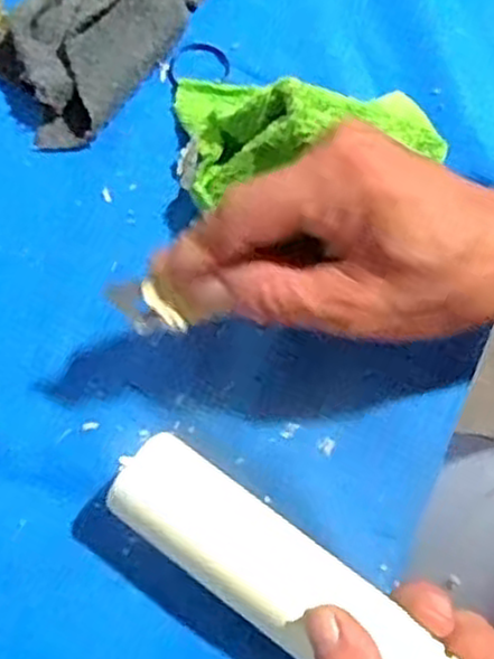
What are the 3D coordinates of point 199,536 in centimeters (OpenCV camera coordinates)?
(-1.6, 7.3, 29.6)

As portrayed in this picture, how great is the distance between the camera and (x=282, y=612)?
282mm

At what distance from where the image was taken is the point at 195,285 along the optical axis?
0.293 m

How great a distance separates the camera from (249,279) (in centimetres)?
28.5

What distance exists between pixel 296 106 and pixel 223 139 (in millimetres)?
44

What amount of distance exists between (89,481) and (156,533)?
0.141 feet

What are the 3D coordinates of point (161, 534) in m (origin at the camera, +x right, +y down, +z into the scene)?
(-0.029, 0.073, 0.298)

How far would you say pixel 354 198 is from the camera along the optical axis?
26.2 centimetres

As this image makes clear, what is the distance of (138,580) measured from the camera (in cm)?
31.7

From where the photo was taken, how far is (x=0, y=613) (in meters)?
0.314

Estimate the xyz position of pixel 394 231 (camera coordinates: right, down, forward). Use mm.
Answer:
(49, -32, 264)

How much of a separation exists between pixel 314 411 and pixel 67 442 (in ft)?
0.324

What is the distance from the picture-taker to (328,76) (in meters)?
0.394

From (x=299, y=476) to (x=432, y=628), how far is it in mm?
76

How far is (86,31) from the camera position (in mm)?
381

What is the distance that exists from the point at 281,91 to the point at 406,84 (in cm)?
8.0

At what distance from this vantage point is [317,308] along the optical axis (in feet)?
0.916

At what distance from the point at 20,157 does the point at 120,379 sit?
0.396 ft
